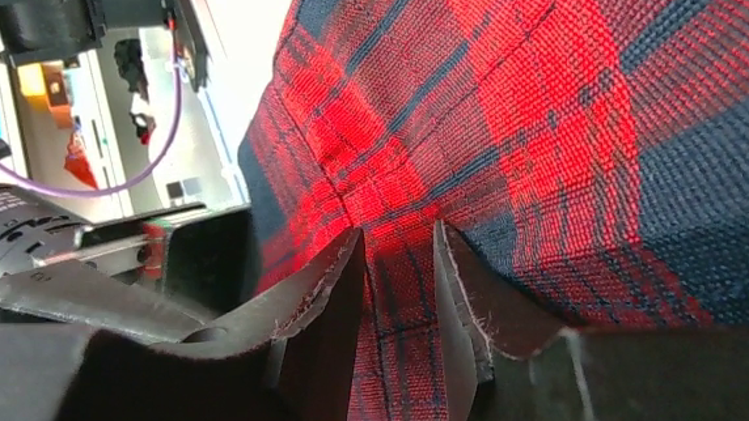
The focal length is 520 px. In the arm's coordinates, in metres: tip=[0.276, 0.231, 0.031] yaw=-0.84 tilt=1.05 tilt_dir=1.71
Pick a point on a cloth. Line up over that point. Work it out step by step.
Cloth: at (565, 54)
Going straight down, the gripper lands at: (402, 239)
Gap right in the image ≈ 0.051 m
Gap up in the image ≈ 0.058 m
Image right, in the arm's axes = (cos(yaw), sin(yaw)) = (cos(-0.84), sin(-0.84)) = (0.667, -0.745)
Image up, in the arm's axes = (-sin(yaw), cos(yaw)) = (0.745, 0.667)
Move = gap right · image right + gap up · image up = 0.051 · (0.667, -0.745) + 0.058 · (0.745, 0.667) = (0.077, 0.001) m
New position = tip + move = (0.276, 0.231) + (0.077, 0.001) = (0.353, 0.232) m
Distance to move = √(0.077² + 0.001²) = 0.077 m
Already lined up (within 0.02 m)? 0.077 ≥ 0.02, so no
